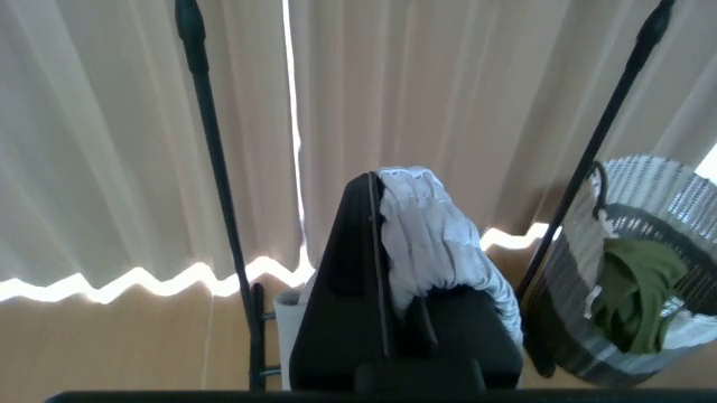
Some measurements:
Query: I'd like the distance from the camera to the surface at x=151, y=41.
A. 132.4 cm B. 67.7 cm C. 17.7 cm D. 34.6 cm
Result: B.
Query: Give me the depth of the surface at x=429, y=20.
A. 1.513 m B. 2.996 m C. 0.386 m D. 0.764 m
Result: D.
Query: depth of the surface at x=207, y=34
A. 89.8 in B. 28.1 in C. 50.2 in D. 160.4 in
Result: B.
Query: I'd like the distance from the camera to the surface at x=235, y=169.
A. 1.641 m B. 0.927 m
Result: B.
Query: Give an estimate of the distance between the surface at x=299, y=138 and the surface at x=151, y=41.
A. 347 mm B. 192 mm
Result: A.
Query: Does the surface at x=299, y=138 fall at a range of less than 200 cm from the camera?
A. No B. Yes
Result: B.
